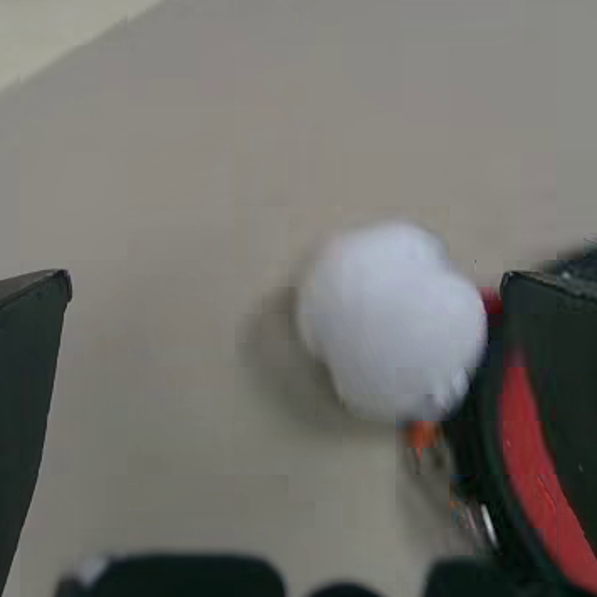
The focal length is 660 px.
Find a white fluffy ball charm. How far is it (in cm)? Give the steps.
Pixel: (389, 316)
Edge pixels: (337, 236), (452, 409)
Size in the image = √((452 − 337)² + (409 − 236)²) = 208 px
True size ≈ 7.2 cm
Distance from the camera = focal length × true size ÷ size in the image = 660 × 7.2 ÷ 208 = 22.8 cm
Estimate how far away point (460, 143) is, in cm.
31.8
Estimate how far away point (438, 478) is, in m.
0.197
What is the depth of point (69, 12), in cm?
48.6
